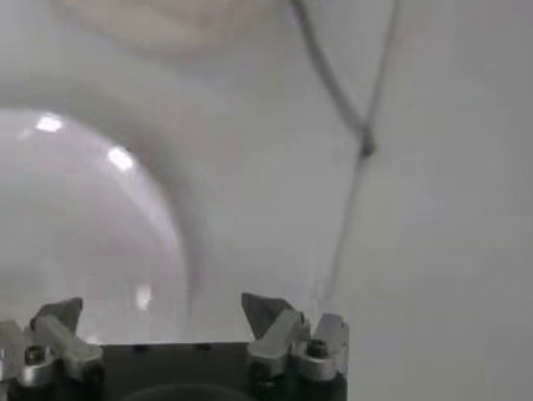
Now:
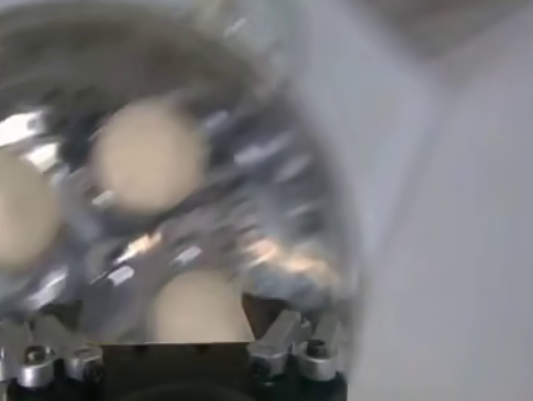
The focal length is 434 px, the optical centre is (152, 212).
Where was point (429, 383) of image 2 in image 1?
[488, 3]
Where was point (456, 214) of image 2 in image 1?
out of view
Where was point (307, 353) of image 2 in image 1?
on the gripper
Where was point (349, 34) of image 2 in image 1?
out of view
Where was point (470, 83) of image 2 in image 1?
out of view
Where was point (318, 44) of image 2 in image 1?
out of view
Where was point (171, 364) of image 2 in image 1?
on the gripper
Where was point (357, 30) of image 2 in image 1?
out of view
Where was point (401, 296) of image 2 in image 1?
out of view
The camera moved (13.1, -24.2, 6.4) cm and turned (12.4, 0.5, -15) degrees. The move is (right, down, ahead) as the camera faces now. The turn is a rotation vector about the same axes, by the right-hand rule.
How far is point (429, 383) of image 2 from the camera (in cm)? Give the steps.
In image 1: (488, 3)
Lens distortion: small
With the camera's turn undone = (488, 3) rotated by (-12.4, -0.5, 15) degrees = (492, 194)
Disparity in y = 194 - 383 = -189 px
Pixels from centre = 194 - 212 = -18 px
Depth = (focal length * move down - pixels from centre * move ahead) / disparity = (434 * (-24.2) - (-18) * 6.4) / (-189) = (-10502.8 - (-115.2)) / (-189) = -10387.6 / (-189) = 55.0 cm
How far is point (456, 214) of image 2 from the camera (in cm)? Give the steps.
In image 1: out of view, so can't triangulate
Estimated depth: about 61.1 cm
